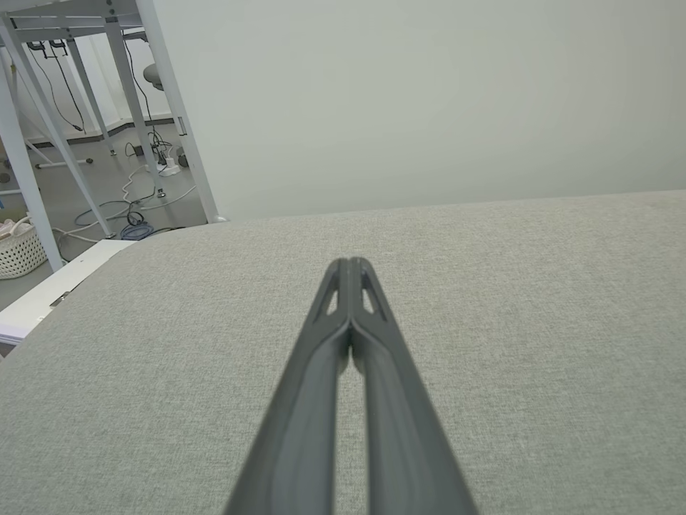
deeper object, the spot at pixel (573, 232) vs the spot at pixel (96, 41) ... the spot at pixel (96, 41)
viewer distance to the spot at pixel (626, 121) ... 592 millimetres
the spot at pixel (573, 40) depth (from camera) ... 527 millimetres
the spot at pixel (476, 171) depth value ... 663 millimetres
the spot at pixel (178, 159) z-depth ... 1941 millimetres
est. distance the spot at pixel (476, 171) to the spot at pixel (549, 410) ... 536 millimetres
Euclidean the spot at pixel (573, 40)–the spot at pixel (178, 159) ... 1935 millimetres
